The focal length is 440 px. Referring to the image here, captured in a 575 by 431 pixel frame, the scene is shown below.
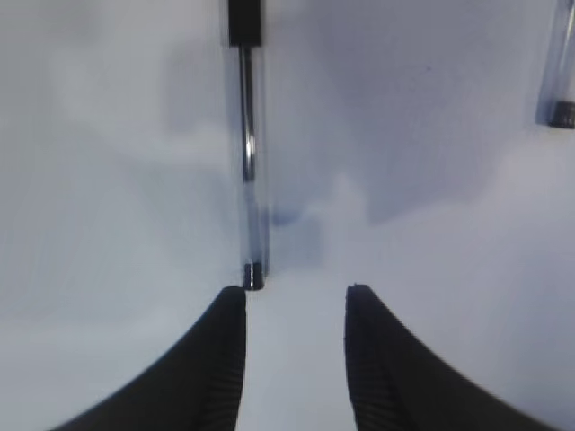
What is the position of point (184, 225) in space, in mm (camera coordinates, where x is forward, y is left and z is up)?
(163, 38, -9)

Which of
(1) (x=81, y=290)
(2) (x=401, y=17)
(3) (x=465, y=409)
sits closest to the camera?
(3) (x=465, y=409)

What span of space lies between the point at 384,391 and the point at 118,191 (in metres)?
0.12

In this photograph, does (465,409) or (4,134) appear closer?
(465,409)

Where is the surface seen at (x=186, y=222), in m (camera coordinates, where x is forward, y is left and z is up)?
(0.162, 0.037, -0.008)

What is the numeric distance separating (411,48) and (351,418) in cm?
14.3

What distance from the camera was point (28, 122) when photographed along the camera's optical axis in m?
0.15

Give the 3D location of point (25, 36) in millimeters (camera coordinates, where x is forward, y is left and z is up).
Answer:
(148, 87, 55)

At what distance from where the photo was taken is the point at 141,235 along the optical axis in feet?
0.54

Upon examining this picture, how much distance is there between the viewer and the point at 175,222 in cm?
16.2

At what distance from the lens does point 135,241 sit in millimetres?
165

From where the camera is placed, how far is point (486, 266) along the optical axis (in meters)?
0.16

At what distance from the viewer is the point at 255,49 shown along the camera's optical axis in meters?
0.15

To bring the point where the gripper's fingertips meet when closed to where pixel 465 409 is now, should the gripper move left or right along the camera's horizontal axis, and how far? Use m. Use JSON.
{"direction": "right", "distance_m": 0.024}

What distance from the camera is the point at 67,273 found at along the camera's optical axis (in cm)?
16.8

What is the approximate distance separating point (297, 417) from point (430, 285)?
7.6cm

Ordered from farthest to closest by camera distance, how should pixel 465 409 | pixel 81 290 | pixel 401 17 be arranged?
pixel 81 290, pixel 401 17, pixel 465 409

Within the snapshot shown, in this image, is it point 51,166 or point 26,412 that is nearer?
point 51,166

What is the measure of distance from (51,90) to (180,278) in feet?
0.26

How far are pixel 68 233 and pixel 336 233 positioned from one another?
0.324 feet

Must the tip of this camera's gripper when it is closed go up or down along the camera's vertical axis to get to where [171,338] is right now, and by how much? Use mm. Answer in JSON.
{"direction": "down", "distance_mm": 22}

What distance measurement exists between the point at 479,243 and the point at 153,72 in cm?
13.0

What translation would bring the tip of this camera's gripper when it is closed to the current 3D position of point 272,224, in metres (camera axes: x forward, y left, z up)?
(0.041, 0.008, 0.023)

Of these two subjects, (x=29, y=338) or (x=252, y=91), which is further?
(x=29, y=338)

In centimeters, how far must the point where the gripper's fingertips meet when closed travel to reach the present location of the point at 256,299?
5.1

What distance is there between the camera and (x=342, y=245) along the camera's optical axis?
0.536 feet

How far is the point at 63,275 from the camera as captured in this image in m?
0.17
